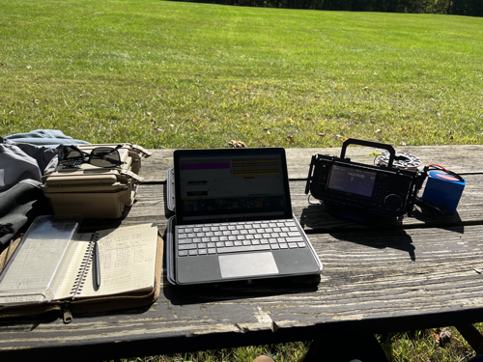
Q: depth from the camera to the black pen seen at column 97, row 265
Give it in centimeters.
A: ~79.2 cm
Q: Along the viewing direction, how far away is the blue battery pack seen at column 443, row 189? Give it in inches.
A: ~40.5 in
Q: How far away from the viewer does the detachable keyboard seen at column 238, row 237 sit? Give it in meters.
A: ~0.878 m
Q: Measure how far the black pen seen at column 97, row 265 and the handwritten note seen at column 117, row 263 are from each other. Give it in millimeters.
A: ~34 mm
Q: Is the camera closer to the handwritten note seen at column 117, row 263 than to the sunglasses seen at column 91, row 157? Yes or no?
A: yes
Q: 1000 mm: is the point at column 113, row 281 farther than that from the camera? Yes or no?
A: no
